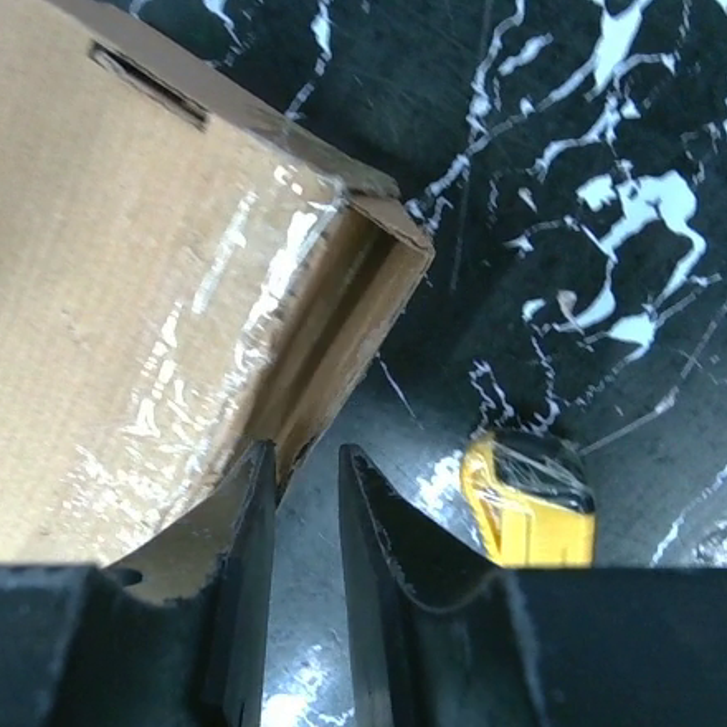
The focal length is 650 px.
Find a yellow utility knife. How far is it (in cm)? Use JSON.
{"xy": [531, 496], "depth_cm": 15.8}
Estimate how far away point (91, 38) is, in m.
0.128
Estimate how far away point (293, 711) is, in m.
0.217
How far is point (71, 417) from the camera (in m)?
0.155
